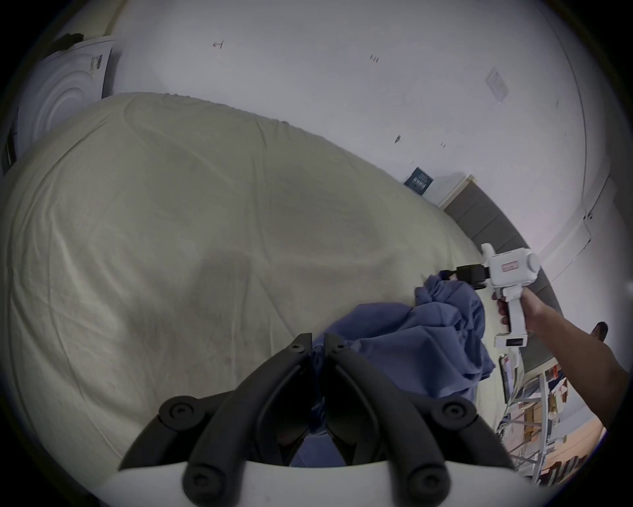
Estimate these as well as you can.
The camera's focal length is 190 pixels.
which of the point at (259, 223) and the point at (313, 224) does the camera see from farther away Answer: The point at (313, 224).
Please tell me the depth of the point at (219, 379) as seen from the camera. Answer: ~0.108 metres.
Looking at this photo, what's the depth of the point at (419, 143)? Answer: ~0.820 metres.
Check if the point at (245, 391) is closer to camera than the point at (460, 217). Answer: Yes.
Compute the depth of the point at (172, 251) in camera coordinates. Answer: ~0.146 metres.
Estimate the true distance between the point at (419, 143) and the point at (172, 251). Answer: ~1.152 metres.
